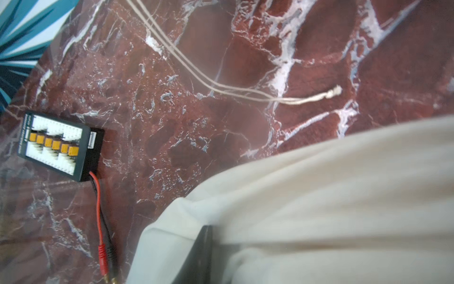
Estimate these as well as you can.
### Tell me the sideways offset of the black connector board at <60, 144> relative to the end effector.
Relative to the jaws, the side-to-side position of the black connector board at <60, 144> is 22.5 cm left.

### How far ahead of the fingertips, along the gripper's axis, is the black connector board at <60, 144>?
Measured along the approach axis, the fingertips are short of the black connector board at <60, 144> by 12.8 cm.

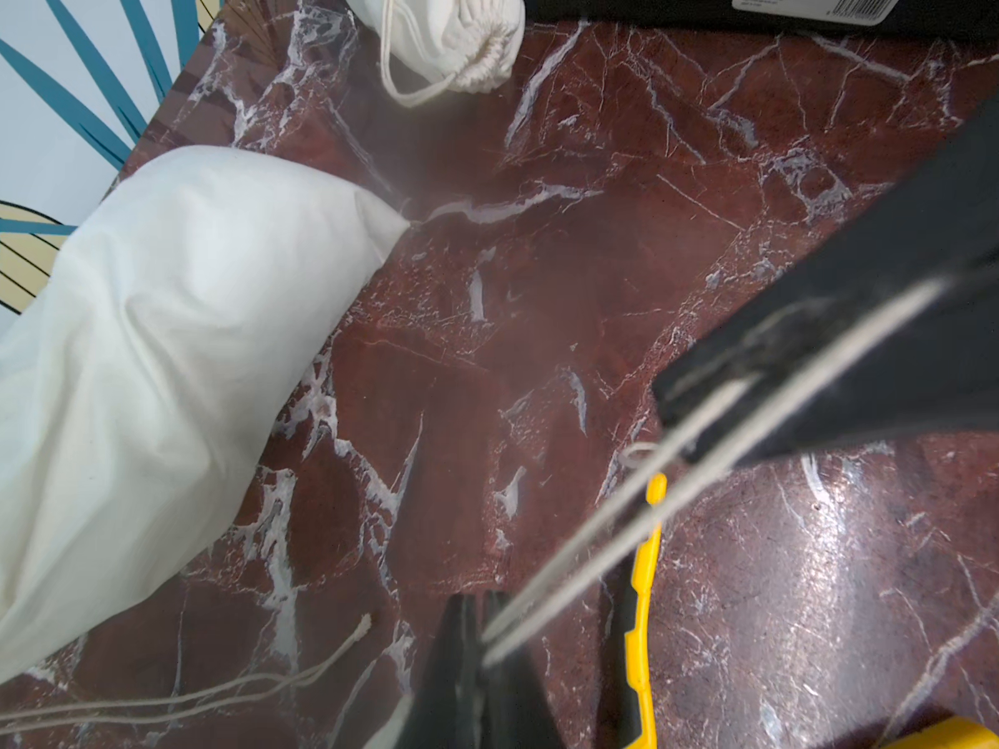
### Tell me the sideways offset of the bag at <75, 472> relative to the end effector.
Relative to the jaws, the side-to-side position of the bag at <75, 472> is 15.5 cm left.

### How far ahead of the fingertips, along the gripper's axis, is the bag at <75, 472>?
Measured along the approach axis, the fingertips are short of the bag at <75, 472> by 6.6 cm.

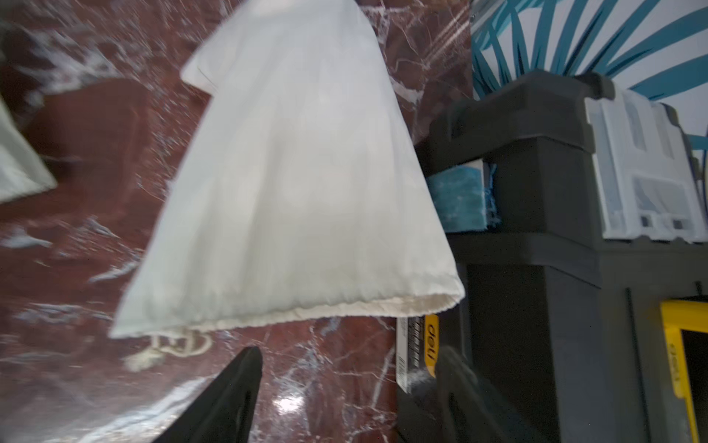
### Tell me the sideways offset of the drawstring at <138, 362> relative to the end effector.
Relative to the jaws, the side-to-side position of the drawstring at <138, 362> is 17.2 cm left.

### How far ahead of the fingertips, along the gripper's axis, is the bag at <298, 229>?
Measured along the approach axis, the fingertips are short of the bag at <298, 229> by 4.2 cm.

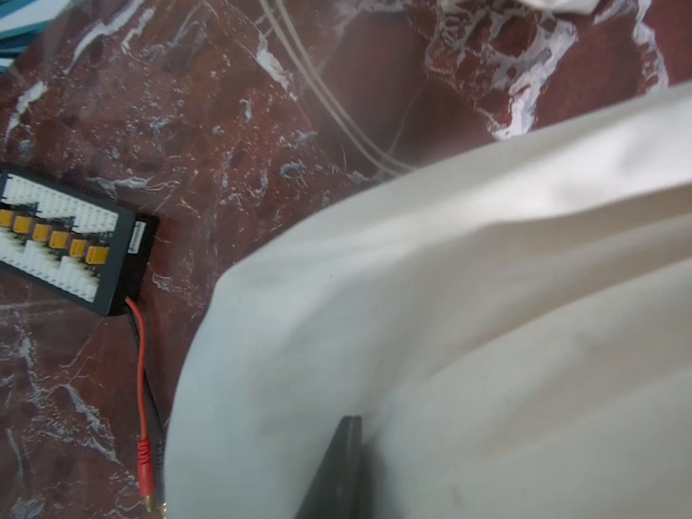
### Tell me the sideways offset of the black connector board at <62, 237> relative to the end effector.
Relative to the jaws, the side-to-side position of the black connector board at <62, 237> is 22.0 cm left.

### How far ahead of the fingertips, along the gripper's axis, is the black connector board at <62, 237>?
Measured along the approach axis, the fingertips are short of the black connector board at <62, 237> by 13.9 cm.

